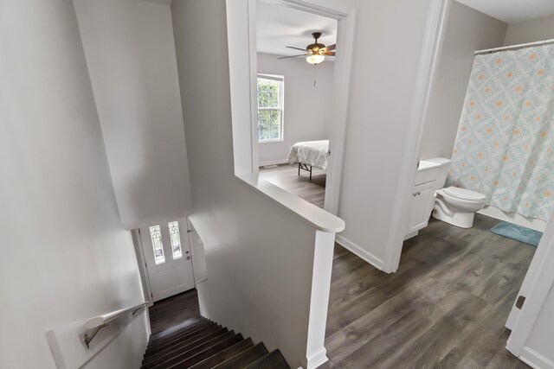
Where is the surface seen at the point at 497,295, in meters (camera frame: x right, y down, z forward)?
(1.69, 0.85, 1.84)

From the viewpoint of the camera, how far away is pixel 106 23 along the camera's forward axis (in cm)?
255

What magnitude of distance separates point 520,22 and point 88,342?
208 inches

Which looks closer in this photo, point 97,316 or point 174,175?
point 97,316

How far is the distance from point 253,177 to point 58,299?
1162 millimetres

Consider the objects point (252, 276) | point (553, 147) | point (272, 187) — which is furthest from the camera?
point (553, 147)

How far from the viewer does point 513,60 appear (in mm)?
2729

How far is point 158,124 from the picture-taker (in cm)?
310

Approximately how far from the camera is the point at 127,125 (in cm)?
291

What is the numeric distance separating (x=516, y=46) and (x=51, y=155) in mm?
4328

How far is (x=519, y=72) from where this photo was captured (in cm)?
271

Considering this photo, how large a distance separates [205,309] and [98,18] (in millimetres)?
4092

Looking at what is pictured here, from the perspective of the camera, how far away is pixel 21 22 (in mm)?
1141

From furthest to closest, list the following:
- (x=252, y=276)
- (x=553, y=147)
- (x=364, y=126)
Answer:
(x=553, y=147), (x=364, y=126), (x=252, y=276)

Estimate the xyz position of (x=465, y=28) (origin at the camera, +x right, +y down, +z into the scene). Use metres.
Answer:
(2.16, -1.80, 2.75)

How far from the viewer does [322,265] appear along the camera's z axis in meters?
1.07

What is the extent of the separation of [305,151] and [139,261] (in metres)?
3.48

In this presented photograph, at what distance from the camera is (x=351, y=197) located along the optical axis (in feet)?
7.63

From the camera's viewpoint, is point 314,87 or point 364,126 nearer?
point 364,126

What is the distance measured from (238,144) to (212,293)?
7.87 ft

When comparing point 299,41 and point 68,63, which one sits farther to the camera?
point 299,41

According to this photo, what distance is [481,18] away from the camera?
282cm

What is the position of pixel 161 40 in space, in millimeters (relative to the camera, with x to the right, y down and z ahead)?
(-1375, -1720, 2848)
